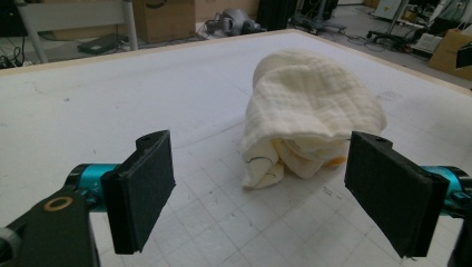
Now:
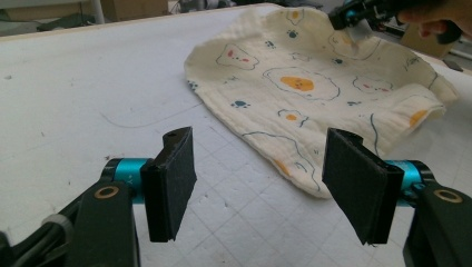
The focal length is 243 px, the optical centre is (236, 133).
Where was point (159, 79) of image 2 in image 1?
[192, 104]
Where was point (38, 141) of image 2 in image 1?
[91, 158]
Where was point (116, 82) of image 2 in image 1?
[154, 106]
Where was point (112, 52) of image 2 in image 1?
[151, 78]
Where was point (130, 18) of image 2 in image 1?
[160, 38]
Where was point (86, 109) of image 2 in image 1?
[129, 130]
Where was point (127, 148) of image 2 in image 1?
hidden
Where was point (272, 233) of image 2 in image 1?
[292, 253]
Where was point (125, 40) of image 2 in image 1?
[161, 66]
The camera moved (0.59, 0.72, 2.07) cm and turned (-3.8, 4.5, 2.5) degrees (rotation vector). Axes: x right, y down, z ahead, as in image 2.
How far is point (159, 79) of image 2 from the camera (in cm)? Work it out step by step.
In image 1: (192, 104)
Lens distortion: small
Without the rotation = (192, 104) rotated by (3.8, -4.5, -2.5) degrees = (170, 89)
Parallax in x = 170 - 159 = 11 px
Pixels from centre = 170 - 236 = -66 px
Depth = (focal length · move right - pixels from centre · move ahead) / parallax = (243 · 0.59 - (-66) · 2.07) / 11 = (143.37 - (-136.62)) / 11 = 279.99 / 11 = 25.5 cm
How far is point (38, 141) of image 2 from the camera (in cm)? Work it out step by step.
In image 1: (91, 158)
Lens distortion: small
Without the rotation = (91, 158) rotated by (3.8, -4.5, -2.5) degrees = (66, 150)
Parallax in x = 66 - 38 = 28 px
Pixels from centre = 66 - 236 = -170 px
Depth = (focal length · move right - pixels from centre · move ahead) / parallax = (243 · 0.59 - (-170) · 2.07) / 28 = (143.37 - (-351.9)) / 28 = 495.27 / 28 = 17.7 cm
